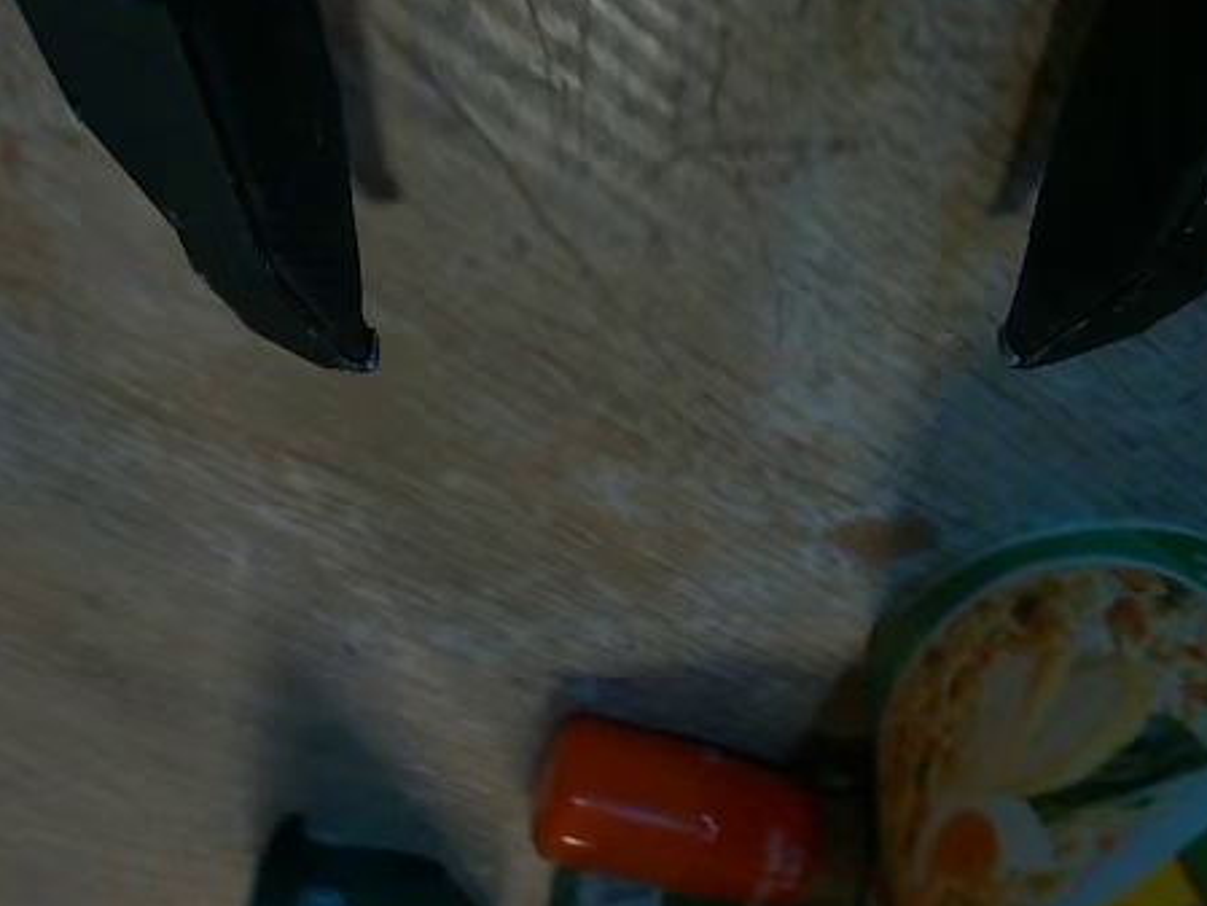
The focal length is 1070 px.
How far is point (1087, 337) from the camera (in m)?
0.099
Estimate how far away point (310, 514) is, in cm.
17.1
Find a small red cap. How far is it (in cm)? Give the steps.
Pixel: (678, 810)
Edges: (536, 780), (820, 852)
Span in pixels = √((820 - 536)² + (852 - 780)²) = 293 px
True span ≈ 5.7 cm
Distance from the camera = focal length · true span / span in pixels = 1070 · 5.7 / 293 = 20.8 cm
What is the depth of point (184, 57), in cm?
6.7
